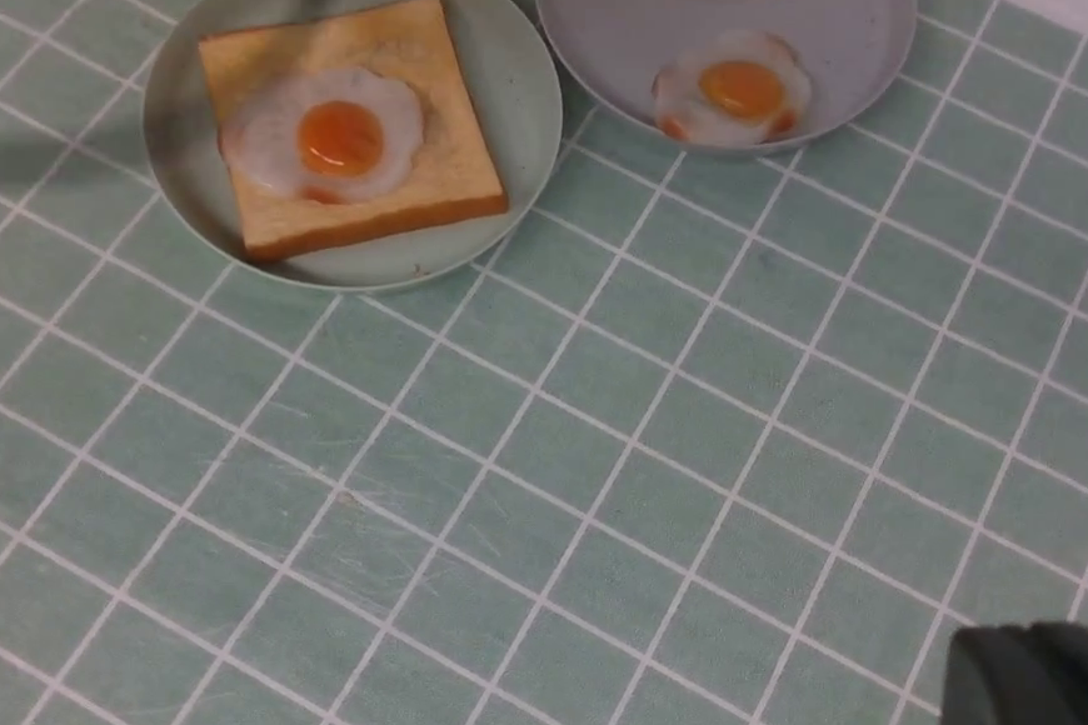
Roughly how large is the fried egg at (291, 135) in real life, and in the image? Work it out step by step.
Real size ≈ 9.0 cm
Endpoints: (220, 135), (423, 135)
Size in the image = 423 - 220 = 203 px
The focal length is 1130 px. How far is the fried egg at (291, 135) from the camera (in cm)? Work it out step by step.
Depth = focal length * real size / size in the image = 1130 * 9.0 / 203 = 50.1 cm
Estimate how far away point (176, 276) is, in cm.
51.1
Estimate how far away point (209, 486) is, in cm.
47.4
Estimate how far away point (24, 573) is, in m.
0.457
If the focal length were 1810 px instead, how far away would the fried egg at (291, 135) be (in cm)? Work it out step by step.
Depth = focal length * real size / size in the image = 1810 * 9.0 / 203 = 80.2 cm
